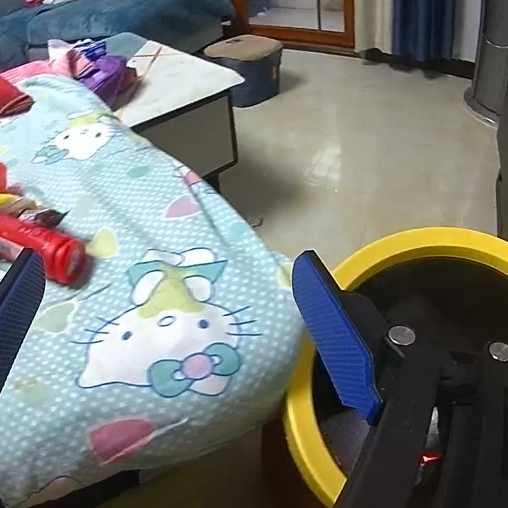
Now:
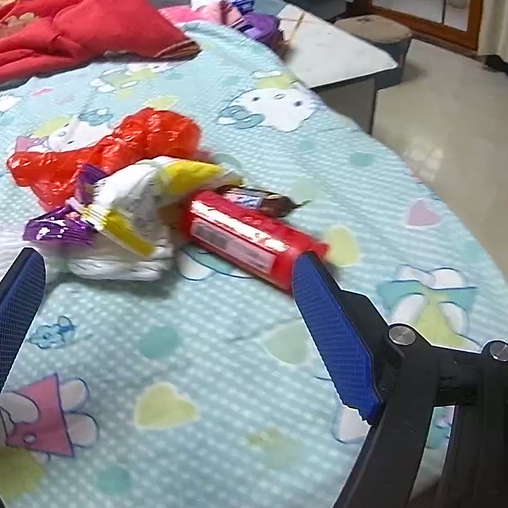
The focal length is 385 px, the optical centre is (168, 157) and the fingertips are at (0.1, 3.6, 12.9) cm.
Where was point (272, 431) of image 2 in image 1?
[32, 379]
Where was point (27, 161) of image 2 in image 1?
out of view
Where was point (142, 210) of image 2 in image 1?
out of view
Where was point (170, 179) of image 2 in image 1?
out of view
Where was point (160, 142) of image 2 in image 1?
out of view
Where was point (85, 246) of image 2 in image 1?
out of view
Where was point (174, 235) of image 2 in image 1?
out of view
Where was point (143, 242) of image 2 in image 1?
out of view
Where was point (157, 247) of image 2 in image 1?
out of view
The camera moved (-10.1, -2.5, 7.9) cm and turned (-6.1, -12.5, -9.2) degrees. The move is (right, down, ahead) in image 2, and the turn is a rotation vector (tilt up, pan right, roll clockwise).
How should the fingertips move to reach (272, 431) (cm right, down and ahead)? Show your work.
In image 1: (32, 379)
Lens distortion: too large to triangulate
Depth ≈ 13.6 cm
Right of the camera ≈ 4.7 cm
Down from the camera ≈ 12.4 cm
Offset = (right, down, depth) − fingertips = (4.7, 12.4, 13.6) − (0.1, 3.6, 12.9) = (4.6, 8.8, 0.7) cm
Between the fingers? no
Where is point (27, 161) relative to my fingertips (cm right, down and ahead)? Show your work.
In image 1: out of view, so can't triangulate
Depth ≈ 25.8 cm
Right of the camera ≈ -10.0 cm
Down from the camera ≈ 0.3 cm
Offset = (right, down, depth) − fingertips = (-10.0, 0.3, 25.8) − (0.1, 3.6, 12.9) = (-10.1, -3.3, 12.9) cm
Between the fingers? no
